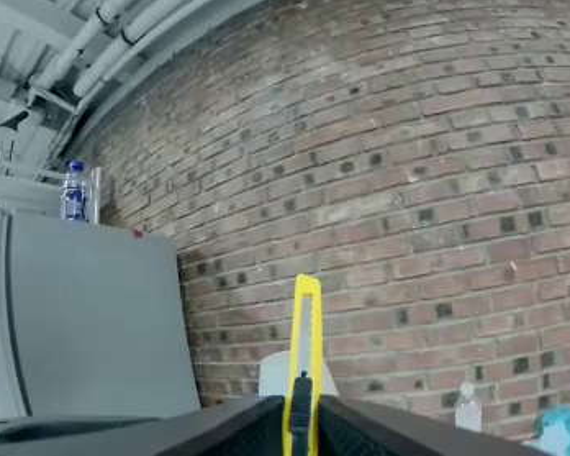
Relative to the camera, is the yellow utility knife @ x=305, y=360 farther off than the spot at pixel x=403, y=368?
No.
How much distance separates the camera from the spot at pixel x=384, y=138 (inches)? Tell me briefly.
Looking through the camera, the spot at pixel x=384, y=138 is about 25.3 inches away.
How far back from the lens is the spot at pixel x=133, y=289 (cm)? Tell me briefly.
From the lens, the spot at pixel x=133, y=289 is about 61.8 centimeters away.
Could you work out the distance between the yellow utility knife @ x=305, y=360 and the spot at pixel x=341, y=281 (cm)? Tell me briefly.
distance from the yellow utility knife @ x=305, y=360 to the spot at pixel x=341, y=281 is roughly 52.7 centimeters
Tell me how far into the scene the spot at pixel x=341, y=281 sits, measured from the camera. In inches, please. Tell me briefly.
From the viewpoint of this photo, the spot at pixel x=341, y=281 is 24.5 inches away.
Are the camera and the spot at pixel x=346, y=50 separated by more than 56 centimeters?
Yes.
